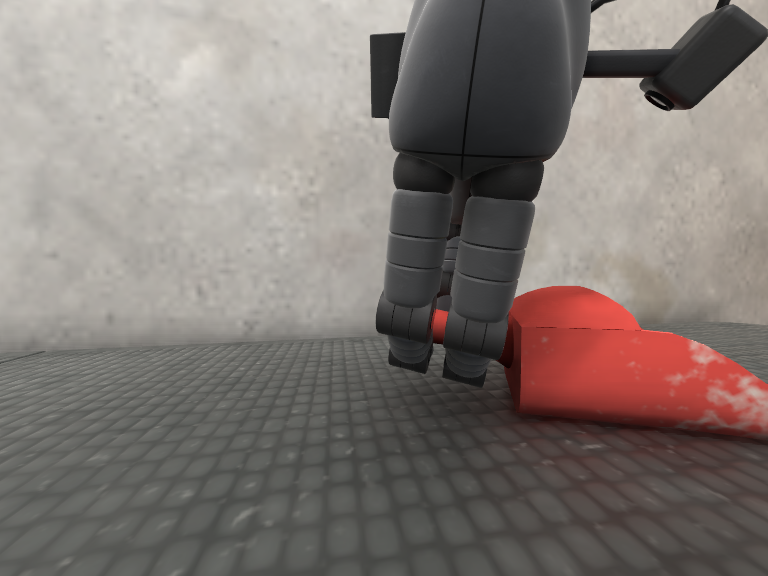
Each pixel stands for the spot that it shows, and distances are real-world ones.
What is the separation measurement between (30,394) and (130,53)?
35.1 centimetres

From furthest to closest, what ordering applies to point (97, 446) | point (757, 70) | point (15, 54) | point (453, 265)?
point (757, 70)
point (15, 54)
point (453, 265)
point (97, 446)

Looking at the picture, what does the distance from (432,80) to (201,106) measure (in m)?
0.361

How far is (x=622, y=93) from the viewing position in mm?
416

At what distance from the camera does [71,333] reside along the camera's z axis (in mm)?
322

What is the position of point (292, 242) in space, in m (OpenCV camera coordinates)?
(-0.110, -0.055, 0.354)

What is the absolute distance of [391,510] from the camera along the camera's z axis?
0.095 m

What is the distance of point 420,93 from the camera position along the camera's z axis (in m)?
0.090

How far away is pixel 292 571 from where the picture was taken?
76 mm

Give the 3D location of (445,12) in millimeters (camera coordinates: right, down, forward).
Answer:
(17, -75, 80)

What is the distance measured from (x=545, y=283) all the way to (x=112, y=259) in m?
0.533

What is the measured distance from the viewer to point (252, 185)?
34.4cm

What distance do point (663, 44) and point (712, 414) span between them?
0.565 m

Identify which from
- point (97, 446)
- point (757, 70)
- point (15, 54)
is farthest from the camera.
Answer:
point (757, 70)

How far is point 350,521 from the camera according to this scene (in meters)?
0.091

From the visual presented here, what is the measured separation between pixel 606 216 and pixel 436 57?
1.493 feet

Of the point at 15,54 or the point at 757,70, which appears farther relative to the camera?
the point at 757,70

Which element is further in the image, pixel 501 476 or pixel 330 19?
pixel 330 19

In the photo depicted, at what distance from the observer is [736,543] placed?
82 mm

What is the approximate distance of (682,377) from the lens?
0.130m

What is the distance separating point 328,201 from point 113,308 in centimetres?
26.8

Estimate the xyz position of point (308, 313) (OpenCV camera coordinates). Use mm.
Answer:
(-93, 31, 361)

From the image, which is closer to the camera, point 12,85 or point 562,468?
point 562,468
